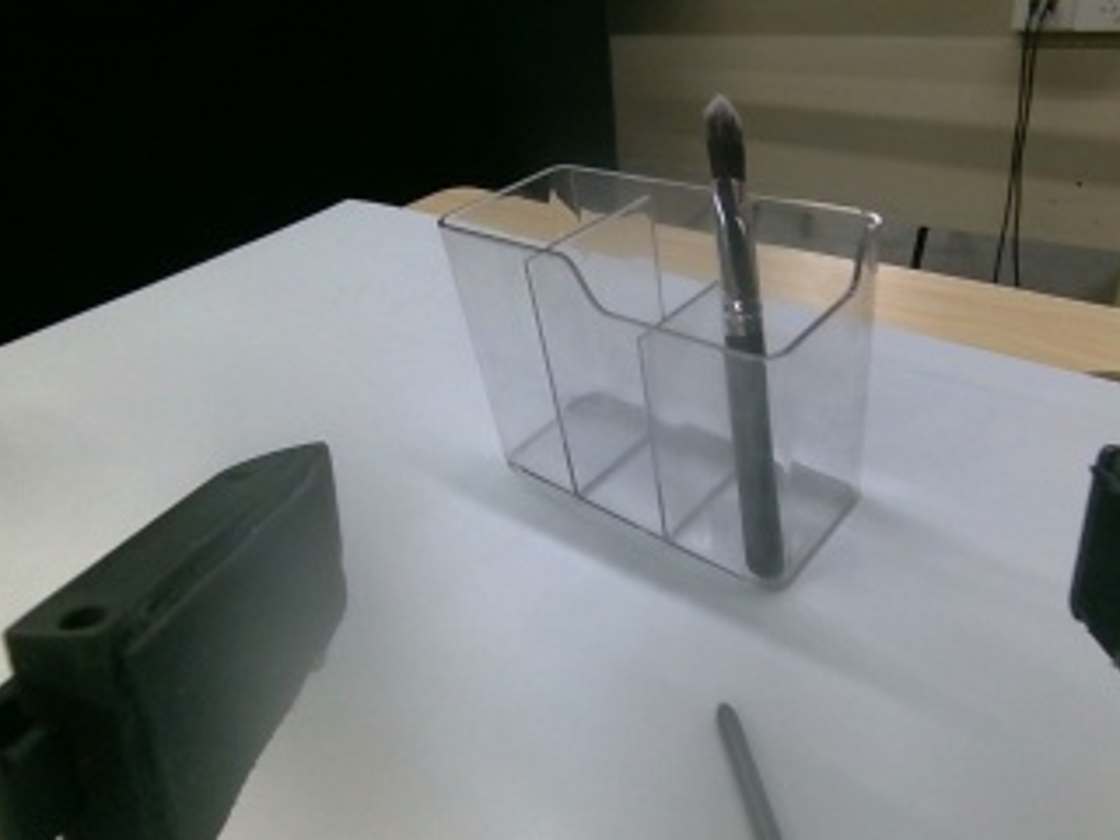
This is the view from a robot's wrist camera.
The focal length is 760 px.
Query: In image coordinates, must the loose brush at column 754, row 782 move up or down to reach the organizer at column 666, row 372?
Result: up
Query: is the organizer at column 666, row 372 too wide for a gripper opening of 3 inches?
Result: Yes.
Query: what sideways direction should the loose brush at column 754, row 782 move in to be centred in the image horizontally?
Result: left
